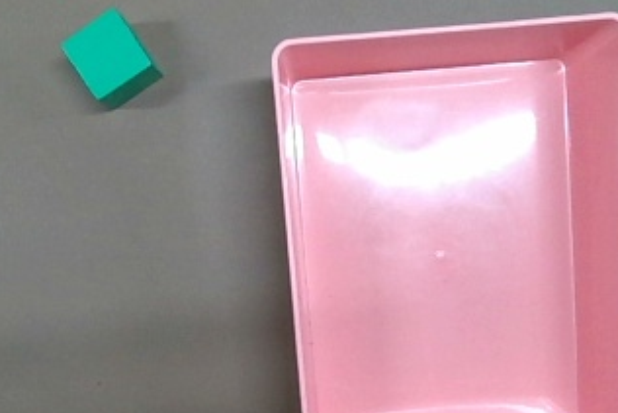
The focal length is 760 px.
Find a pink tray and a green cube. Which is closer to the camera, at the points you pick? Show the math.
Pink tray: pixel (456, 161), depth ~ 60.4 cm
Green cube: pixel (104, 49), depth ~ 54.7 cm
Compare the depths: 54.7 < 60.4
Answer: green cube
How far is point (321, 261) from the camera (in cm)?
61.7
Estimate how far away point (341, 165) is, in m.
0.60
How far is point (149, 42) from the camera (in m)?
0.59
